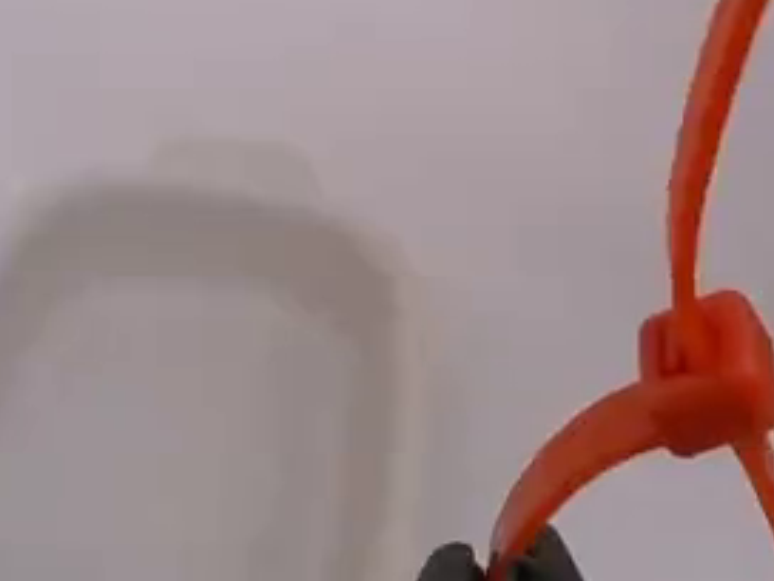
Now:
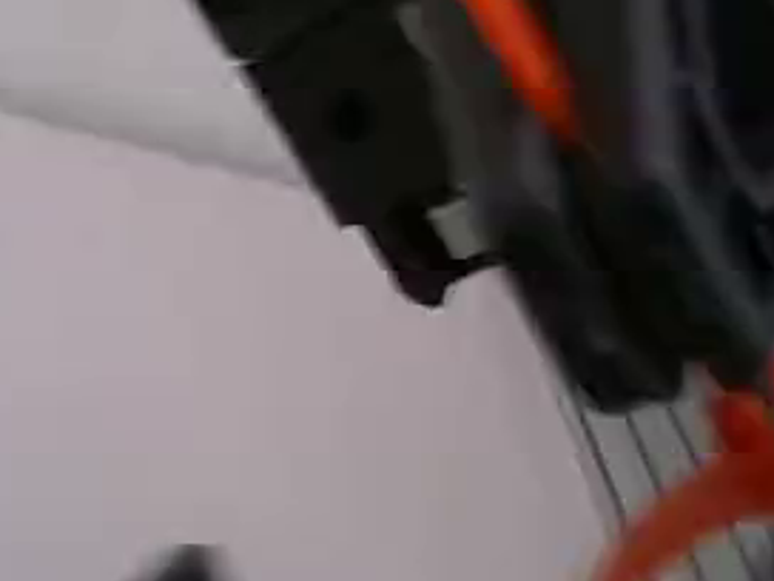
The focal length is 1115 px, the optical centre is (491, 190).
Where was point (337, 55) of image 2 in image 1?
moved
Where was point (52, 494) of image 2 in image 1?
[326, 63]
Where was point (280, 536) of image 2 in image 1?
[554, 115]
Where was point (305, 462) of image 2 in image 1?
[578, 52]
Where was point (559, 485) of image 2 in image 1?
out of view
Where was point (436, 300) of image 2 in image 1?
moved
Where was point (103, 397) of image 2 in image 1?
out of view
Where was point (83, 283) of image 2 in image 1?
out of view
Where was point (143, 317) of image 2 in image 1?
out of view
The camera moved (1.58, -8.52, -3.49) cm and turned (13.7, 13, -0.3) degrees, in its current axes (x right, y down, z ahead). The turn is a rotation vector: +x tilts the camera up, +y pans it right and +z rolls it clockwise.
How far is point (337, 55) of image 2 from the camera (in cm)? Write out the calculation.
Same point in image 1: it moved, so can't triangulate
Estimated depth: about 14.5 cm
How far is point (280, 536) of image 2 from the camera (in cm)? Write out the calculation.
Same point in image 1: (554, 115)
Lens distortion: small
With the camera's turn undone = (554, 115) rotated by (-13.7, -13, 0.3) degrees = (297, 385)
Parallax in y = 385 - 536 = -151 px
Pixels from centre = 385 - 190 = 195 px
Depth = (focal length * move down - pixels from centre * move ahead) / parallax = (1115 * (-8.52) - 195 * (-3.49)) / (-151) = (-9499.8 - (-680.55)) / (-151) = -8819.25 / (-151) = 58.4 cm
